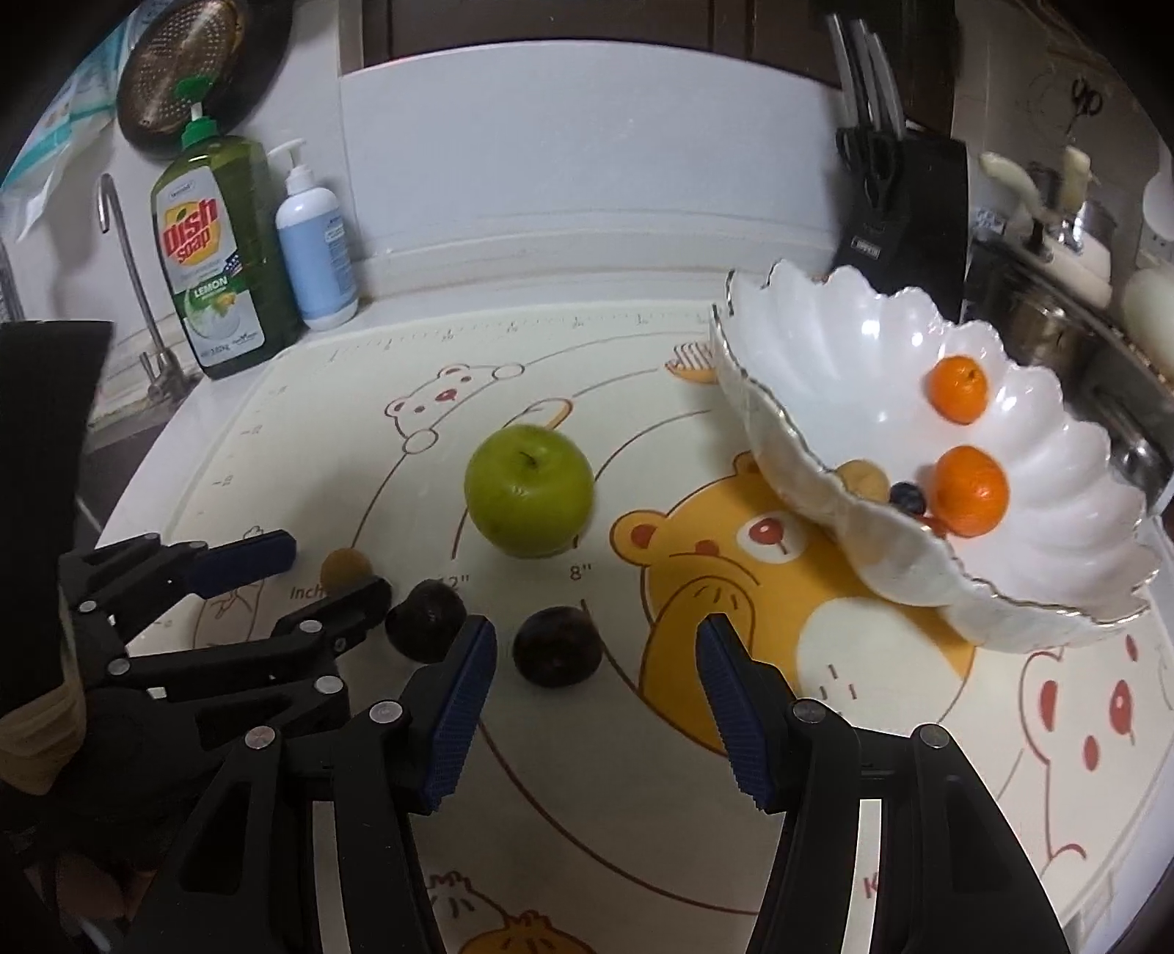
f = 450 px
> If claim one is that the green apple is narrower than the dark berry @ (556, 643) and claim two is that the green apple is wider than the dark berry, which is accurate, claim two or claim one?
(1) claim two
(2) claim one
1
> If one were laid flat on top of the other, which could completely hide the other from above, the dark berry or the green apple?
(1) the dark berry
(2) the green apple
2
> Rotate this image 180 degrees: would the green apple then appear lower than the dark berry?
(1) yes
(2) no
1
> If someone viewed this photo upside down, would the dark berry look lower than the green apple to them?
(1) no
(2) yes
1
